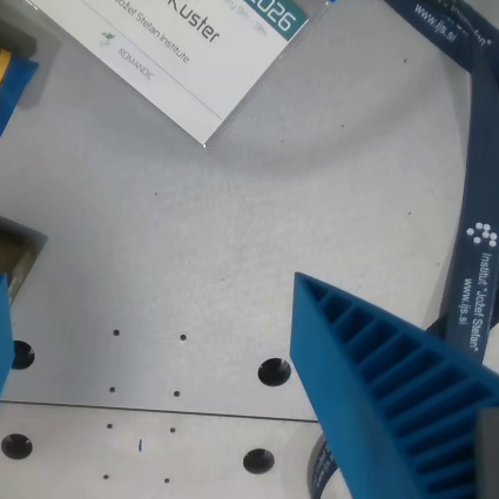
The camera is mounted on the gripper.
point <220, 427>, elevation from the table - 0 millimeters
